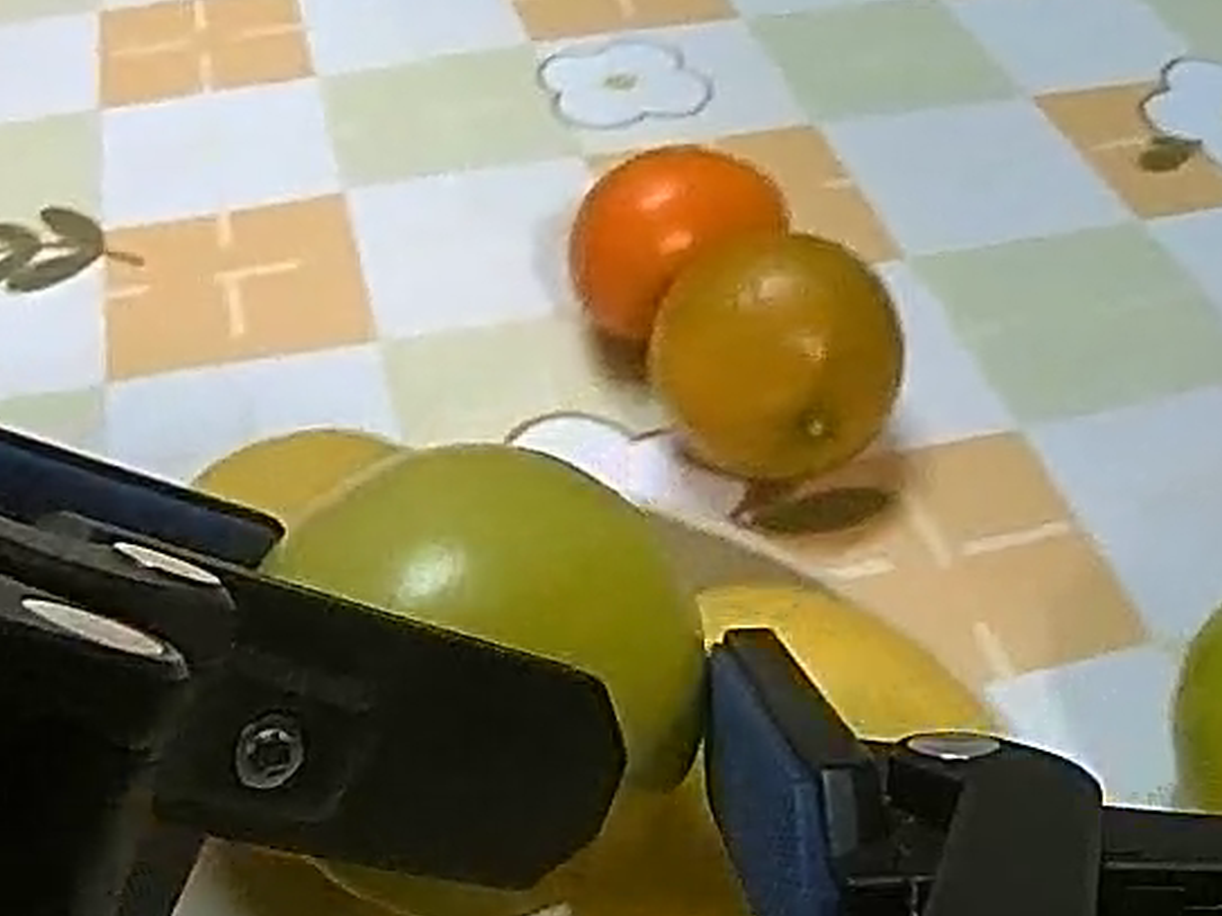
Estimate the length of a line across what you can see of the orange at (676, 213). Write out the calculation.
True span ≈ 4.0 cm
Endpoints: (577, 292), (743, 161)
Span in pixels = √((743 - 577)² + (292 - 161)²) = 211 px
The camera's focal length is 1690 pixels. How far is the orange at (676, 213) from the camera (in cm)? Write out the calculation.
Depth = focal length · true span / span in pixels = 1690 · 4.0 / 211 = 32.0 cm
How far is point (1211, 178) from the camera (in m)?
0.358
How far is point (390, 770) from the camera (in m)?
0.117
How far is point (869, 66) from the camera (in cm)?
40.9
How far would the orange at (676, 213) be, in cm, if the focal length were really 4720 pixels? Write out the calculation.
Depth = focal length · true span / span in pixels = 4720 · 4.0 / 211 = 89.5 cm
